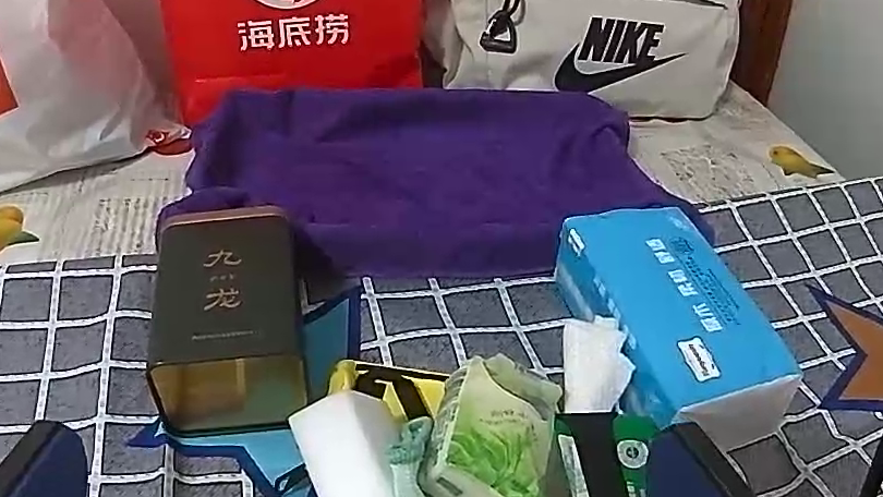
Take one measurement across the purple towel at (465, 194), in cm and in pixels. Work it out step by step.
True size ≈ 34.7 cm
Opposite edges: (184, 194), (673, 194)
Apparent size = 673 - 184 = 489 px
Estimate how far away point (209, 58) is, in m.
0.567
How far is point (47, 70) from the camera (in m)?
0.458
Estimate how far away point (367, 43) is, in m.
0.568
